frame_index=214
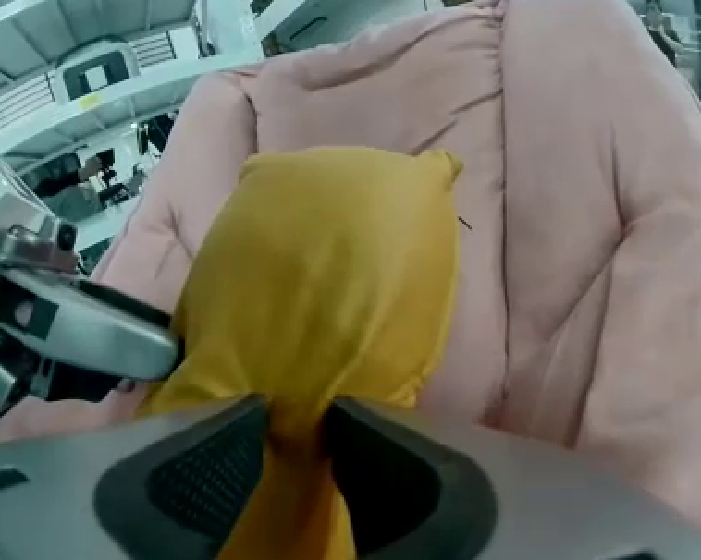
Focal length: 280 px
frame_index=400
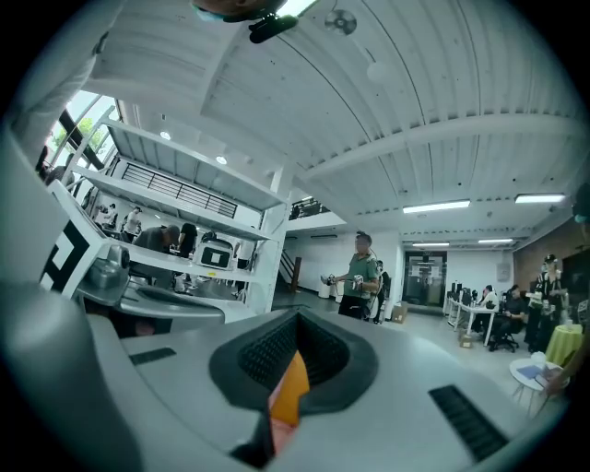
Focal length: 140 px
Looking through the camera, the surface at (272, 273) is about 1374 millimeters away.
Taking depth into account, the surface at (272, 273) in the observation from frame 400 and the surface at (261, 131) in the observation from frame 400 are 1952 millimeters apart.
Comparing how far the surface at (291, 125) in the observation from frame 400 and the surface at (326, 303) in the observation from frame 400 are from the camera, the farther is the surface at (326, 303) in the observation from frame 400.
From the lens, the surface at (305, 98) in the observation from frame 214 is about 339 millimeters away.
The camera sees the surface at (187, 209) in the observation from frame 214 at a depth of 352 millimeters.
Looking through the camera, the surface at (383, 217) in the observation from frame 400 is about 3434 millimeters away.
